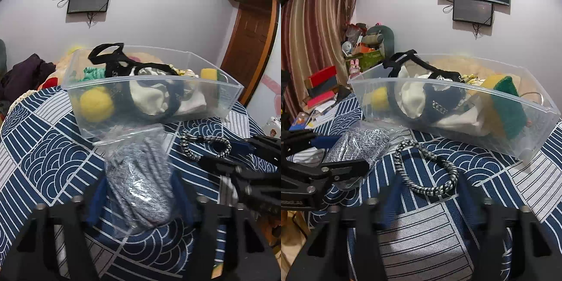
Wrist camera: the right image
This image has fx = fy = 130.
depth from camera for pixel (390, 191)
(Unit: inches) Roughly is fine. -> I'd say 3 in.
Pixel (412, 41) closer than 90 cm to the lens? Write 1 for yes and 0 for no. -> 0
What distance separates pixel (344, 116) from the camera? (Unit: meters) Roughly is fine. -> 0.23 m.
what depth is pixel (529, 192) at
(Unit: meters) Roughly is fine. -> It's about 0.09 m away.
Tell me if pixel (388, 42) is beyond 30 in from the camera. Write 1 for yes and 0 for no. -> 1
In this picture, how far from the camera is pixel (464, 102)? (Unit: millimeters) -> Pixel (464, 102) sits about 111 mm away.
